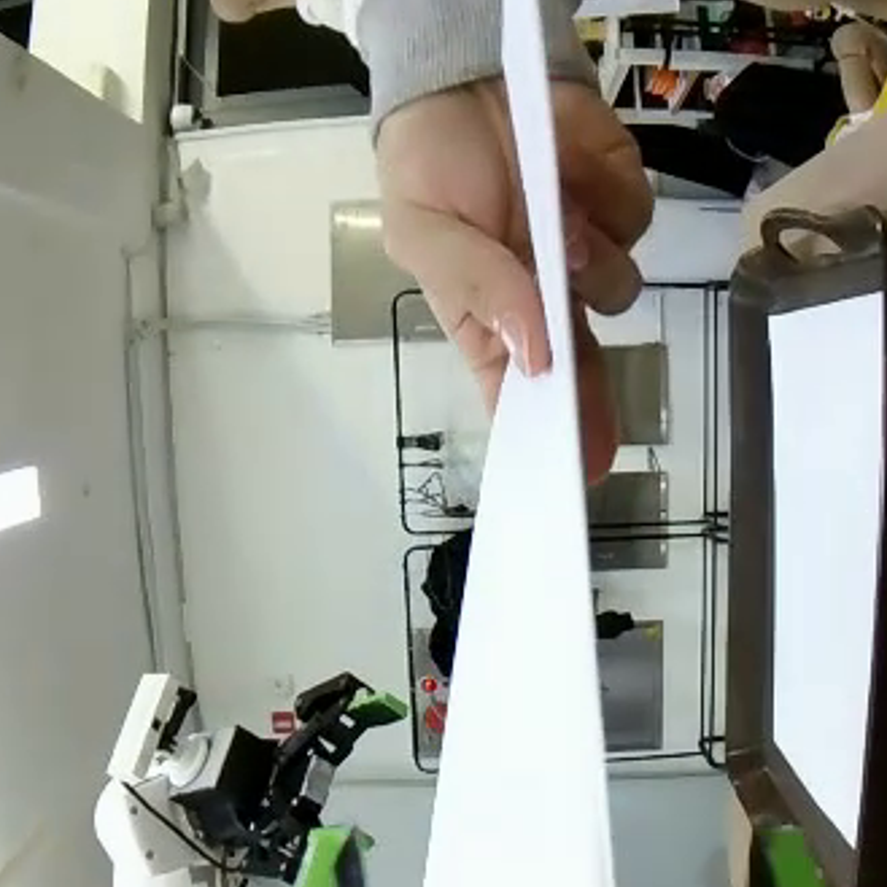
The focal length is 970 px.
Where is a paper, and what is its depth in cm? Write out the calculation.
Location: (829, 351)
Edges: (826, 306), (826, 812)
Span in pixels = 812 - 306 = 506 px
Physical span ≈ 29.9 cm
Depth = focal length · physical span / span in pixels = 970 · 29.9 / 506 = 57.3 cm
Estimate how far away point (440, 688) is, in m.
4.510
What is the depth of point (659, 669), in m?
4.593
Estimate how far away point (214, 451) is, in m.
4.269
